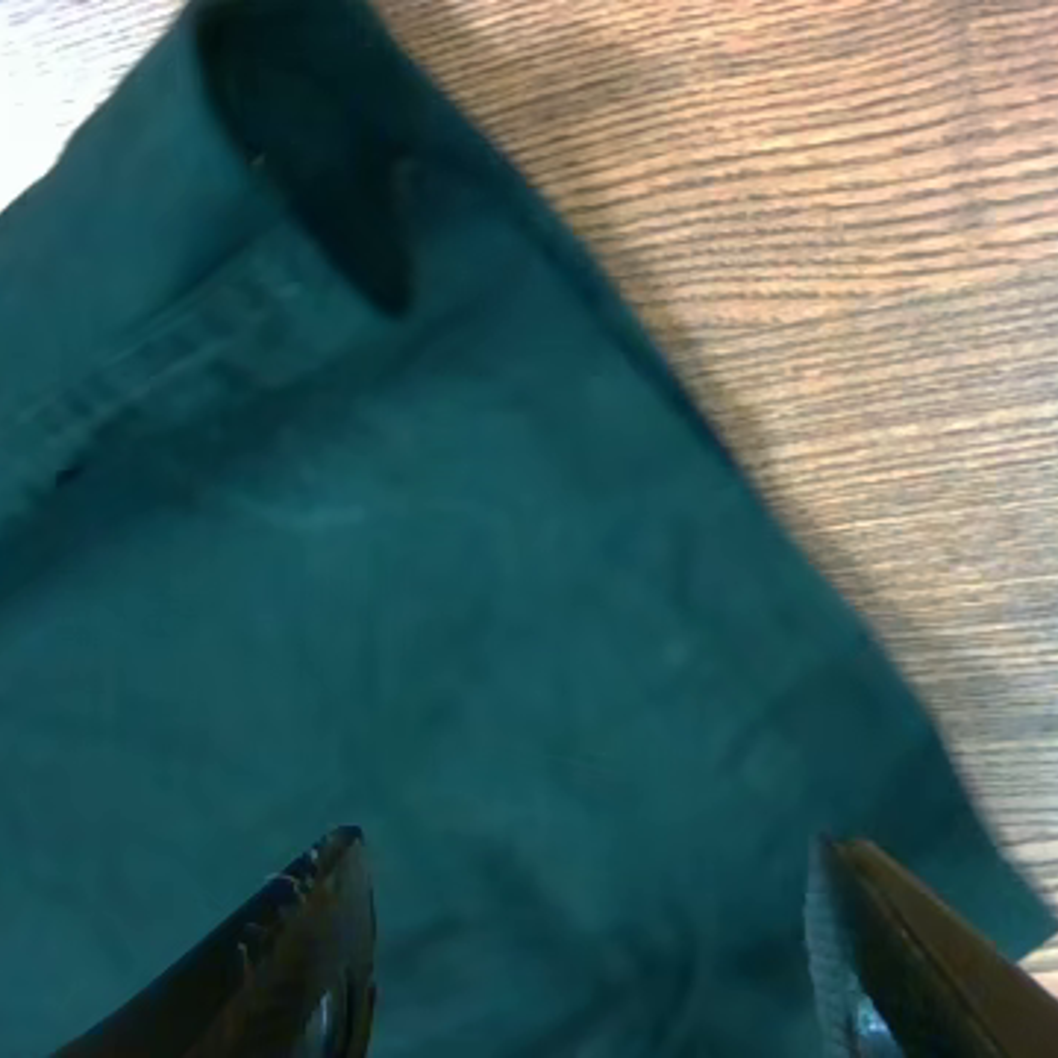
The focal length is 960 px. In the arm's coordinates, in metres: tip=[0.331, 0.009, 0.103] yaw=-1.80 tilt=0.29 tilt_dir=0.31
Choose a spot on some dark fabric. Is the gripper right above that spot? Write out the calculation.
Dark fabric: at (230, 539)
Where the gripper would land: (691, 595)
Error right in the image: about -0.107 m
Error up in the image: about 0.008 m
Image right, in the arm's axes = (cos(yaw), sin(yaw)) = (cos(-1.80), sin(-1.80)) = (-0.227, -0.974)
Image up, in the arm's axes = (-sin(yaw), cos(yaw)) = (0.974, -0.227)
Move = error right * image right + error up * image up = -0.107 * (-0.227, -0.974) + 0.008 * (0.974, -0.227) = (0.032, 0.102) m
New position = tip + move = (0.331, 0.009) + (0.032, 0.102) = (0.363, 0.111) m
Distance to move = sqrt(0.032^2 + 0.102^2) = 0.107 m
Lined up (within 0.02 m)? 0.107 >= 0.02, so no
